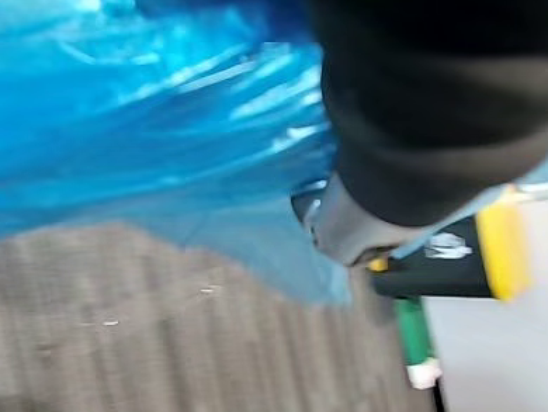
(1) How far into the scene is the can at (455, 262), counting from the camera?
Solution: 1.178 metres.
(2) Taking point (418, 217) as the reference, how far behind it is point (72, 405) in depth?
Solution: 0.603 metres.
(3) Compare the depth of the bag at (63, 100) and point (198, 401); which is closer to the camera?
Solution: The bag at (63, 100).
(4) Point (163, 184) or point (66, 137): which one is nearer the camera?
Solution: Point (66, 137).
